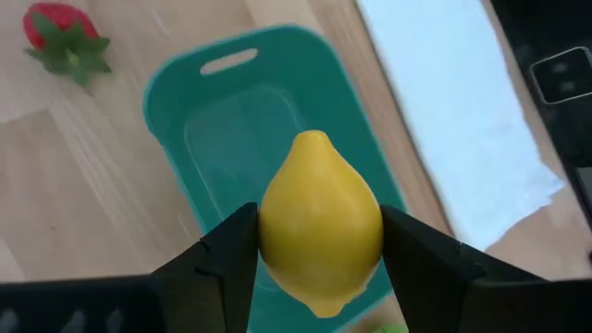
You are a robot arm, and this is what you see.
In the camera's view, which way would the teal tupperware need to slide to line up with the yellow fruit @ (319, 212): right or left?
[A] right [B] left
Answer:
A
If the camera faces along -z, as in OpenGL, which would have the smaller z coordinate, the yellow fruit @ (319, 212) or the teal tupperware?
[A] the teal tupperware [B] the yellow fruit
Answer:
A
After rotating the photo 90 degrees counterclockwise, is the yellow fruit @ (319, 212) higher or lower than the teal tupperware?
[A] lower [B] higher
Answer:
B
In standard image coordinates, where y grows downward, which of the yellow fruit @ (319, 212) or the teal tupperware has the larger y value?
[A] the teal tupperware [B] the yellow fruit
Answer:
B
